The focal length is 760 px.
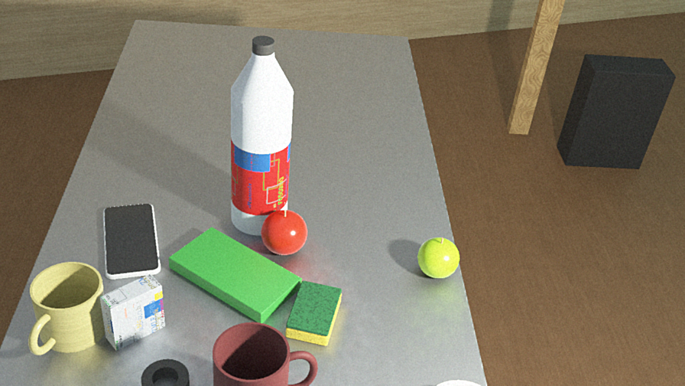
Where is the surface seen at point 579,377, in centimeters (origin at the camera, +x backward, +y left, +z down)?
(-211.8, -66.0, 51.1)

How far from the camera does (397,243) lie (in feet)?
3.940

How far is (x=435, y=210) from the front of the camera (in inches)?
50.16

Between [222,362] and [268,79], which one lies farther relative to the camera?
[268,79]

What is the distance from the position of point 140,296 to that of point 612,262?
6.351 feet

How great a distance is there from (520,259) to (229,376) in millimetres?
1792

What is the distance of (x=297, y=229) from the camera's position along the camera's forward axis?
112.4cm

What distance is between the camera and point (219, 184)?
1280 millimetres

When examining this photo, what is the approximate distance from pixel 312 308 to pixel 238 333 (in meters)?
0.156

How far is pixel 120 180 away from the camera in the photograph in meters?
1.267

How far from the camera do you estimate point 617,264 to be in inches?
98.79

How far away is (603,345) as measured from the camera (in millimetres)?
2218

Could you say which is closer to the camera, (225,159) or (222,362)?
(222,362)

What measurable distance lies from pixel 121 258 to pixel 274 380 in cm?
37.3

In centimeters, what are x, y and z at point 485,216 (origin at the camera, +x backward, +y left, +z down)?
(-265.2, -49.7, 8.1)

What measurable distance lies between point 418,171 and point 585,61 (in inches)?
65.99

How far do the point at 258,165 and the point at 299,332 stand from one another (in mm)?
251

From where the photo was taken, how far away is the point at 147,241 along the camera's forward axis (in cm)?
114.2

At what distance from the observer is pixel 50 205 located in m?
2.500

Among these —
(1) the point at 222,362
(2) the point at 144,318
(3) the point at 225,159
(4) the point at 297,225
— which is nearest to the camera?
(1) the point at 222,362

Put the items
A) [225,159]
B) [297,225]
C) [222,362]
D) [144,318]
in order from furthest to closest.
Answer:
1. [225,159]
2. [297,225]
3. [144,318]
4. [222,362]

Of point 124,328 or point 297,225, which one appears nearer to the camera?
point 124,328

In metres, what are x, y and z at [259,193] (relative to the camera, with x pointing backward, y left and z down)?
(-1.137, 0.124, 0.001)
